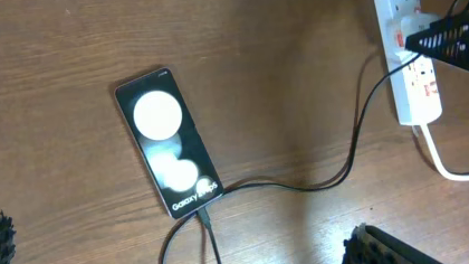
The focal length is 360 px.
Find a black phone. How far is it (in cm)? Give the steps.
Location: (155, 112)
Edge pixels: (139, 77), (199, 208)
Apparent size = √((199 - 139)² + (208 - 77)²) = 144 px
Actual size ≈ 16.5 cm
Depth = focal length × actual size / apparent size = 360 × 16.5 / 144 = 41.2 cm
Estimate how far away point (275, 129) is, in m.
0.470
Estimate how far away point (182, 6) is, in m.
0.444
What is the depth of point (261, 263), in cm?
45.2
